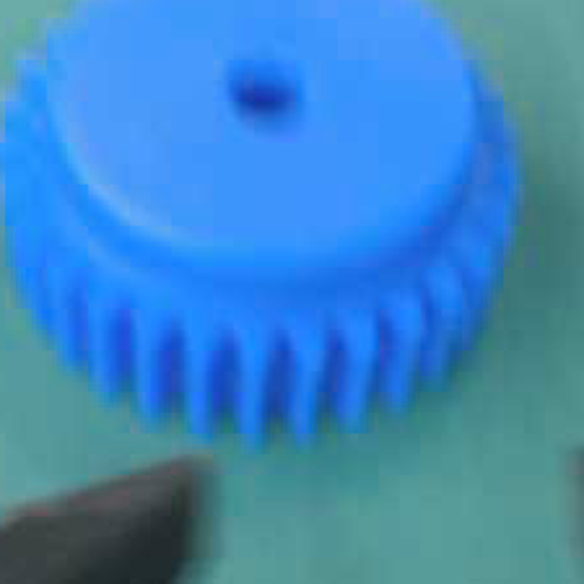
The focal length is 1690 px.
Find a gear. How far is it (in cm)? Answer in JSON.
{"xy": [255, 164], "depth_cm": 26.6}
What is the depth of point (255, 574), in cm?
27.3
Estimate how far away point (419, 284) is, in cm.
27.0
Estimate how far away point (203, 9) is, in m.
0.280
